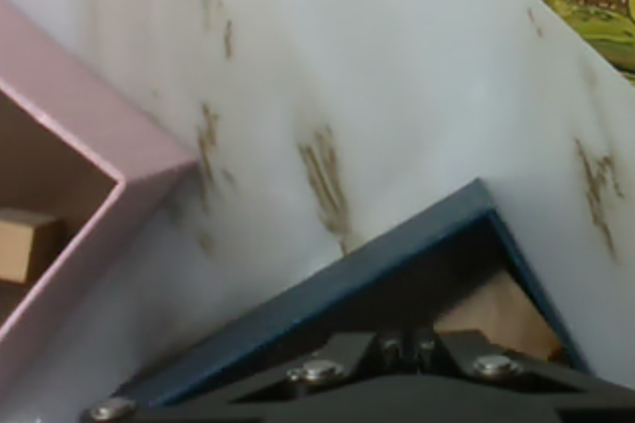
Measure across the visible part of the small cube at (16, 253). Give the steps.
True size ≈ 2.2 cm
Endpoints: (11, 280), (25, 213)
Apparent size = √((25 - 11)² + (280 - 213)²) = 68 px
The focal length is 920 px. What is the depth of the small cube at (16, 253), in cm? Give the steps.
Depth = focal length × true size / apparent size = 920 × 2.2 / 68 = 29.8 cm
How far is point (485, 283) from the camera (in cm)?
29.4
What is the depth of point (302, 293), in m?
0.298
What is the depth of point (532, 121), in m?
0.325
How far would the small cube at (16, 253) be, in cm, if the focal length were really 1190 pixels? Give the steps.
Depth = focal length × true size / apparent size = 1190 × 2.2 / 68 = 38.5 cm
